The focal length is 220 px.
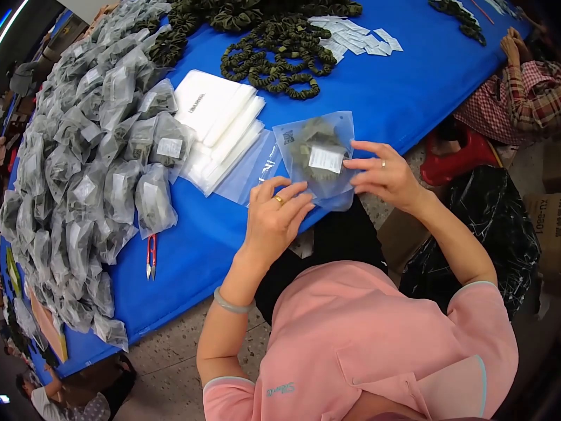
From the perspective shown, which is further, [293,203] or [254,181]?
[254,181]

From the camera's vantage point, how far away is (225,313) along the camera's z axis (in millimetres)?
297

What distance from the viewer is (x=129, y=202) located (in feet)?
1.08

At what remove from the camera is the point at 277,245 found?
29.6cm

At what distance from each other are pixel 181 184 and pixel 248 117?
17.4cm

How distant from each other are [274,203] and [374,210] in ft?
3.03

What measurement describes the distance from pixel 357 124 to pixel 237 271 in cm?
32.2

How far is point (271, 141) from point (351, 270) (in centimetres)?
27.9

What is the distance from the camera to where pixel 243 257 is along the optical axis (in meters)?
0.32

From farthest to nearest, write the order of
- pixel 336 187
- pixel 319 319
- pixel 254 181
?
pixel 254 181
pixel 336 187
pixel 319 319

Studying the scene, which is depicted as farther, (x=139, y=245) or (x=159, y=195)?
(x=139, y=245)

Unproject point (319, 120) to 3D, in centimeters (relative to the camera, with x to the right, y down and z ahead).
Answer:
(6.1, -14.0, 31.2)

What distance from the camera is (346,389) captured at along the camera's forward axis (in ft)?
0.50

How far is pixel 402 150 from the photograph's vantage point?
33.9 cm

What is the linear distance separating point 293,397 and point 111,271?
0.46 m

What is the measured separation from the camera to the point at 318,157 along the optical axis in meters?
0.31

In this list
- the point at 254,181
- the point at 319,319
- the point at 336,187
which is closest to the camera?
the point at 319,319

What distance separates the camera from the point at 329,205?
336mm

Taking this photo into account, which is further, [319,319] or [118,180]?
[118,180]

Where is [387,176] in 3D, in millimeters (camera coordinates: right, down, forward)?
(147, -47, 267)

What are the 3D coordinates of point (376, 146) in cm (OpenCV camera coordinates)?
(14.0, -9.3, 28.3)

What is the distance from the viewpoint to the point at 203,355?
0.28 m

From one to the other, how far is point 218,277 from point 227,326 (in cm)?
9.7
